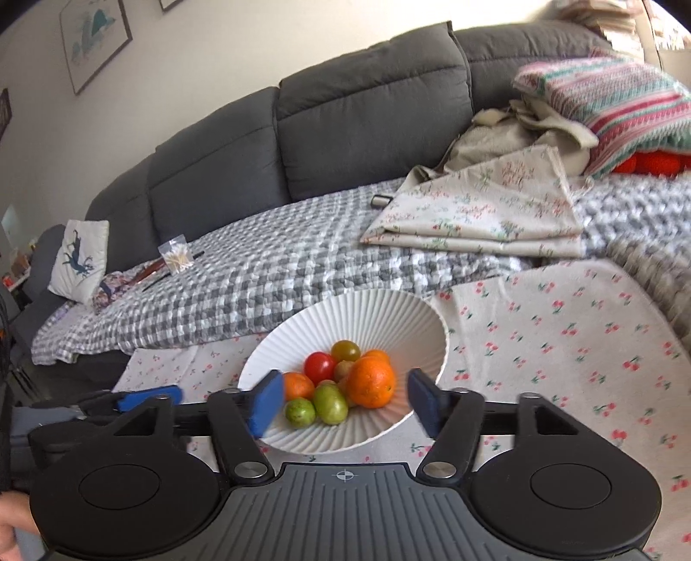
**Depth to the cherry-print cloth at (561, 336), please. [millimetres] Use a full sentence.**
The picture puts the cherry-print cloth at (561, 336) at a depth of 255 mm.

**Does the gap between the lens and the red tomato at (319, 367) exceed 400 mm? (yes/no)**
no

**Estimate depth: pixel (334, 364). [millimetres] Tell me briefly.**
Measured from the camera, pixel (334, 364) is 316 mm away.

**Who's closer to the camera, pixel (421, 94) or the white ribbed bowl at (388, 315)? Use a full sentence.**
Looking at pixel (421, 94) and the white ribbed bowl at (388, 315), the camera sits closer to the white ribbed bowl at (388, 315).

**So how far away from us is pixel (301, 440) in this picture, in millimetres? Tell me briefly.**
Pixel (301, 440) appears at a camera distance of 243 mm.

